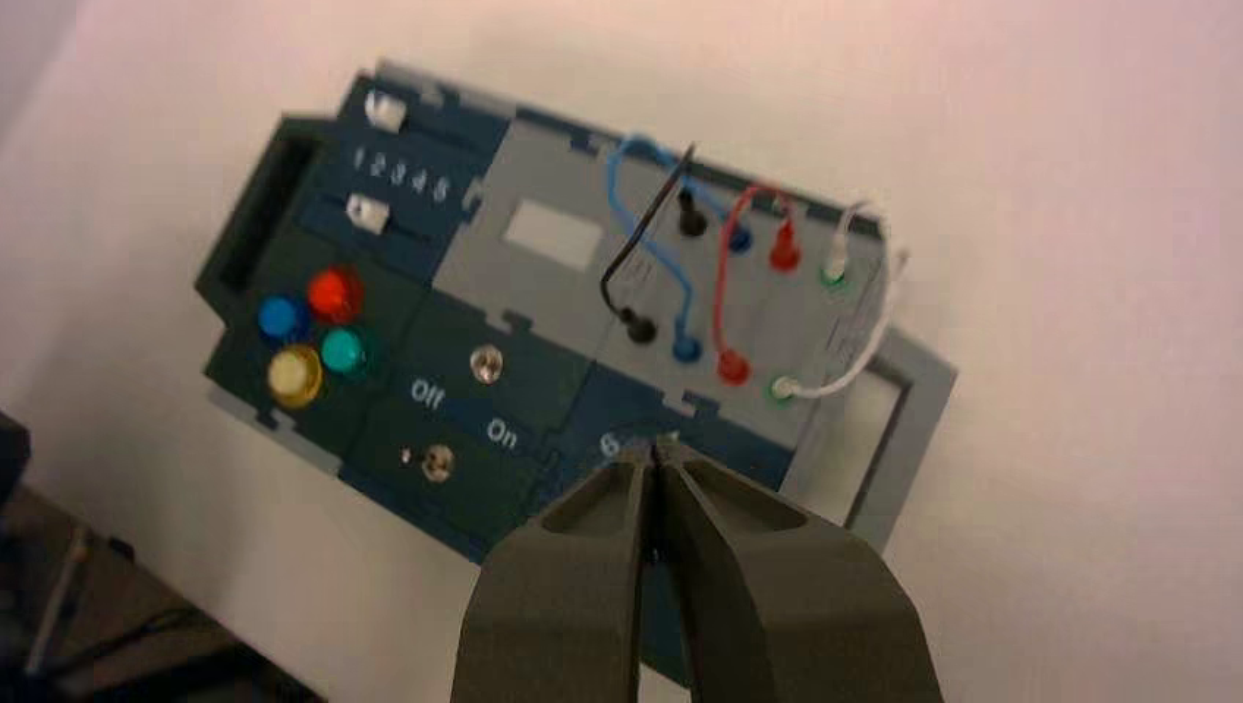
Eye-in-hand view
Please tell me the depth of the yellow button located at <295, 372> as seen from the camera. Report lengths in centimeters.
32.4 centimeters.
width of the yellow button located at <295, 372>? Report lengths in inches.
1.1 inches.
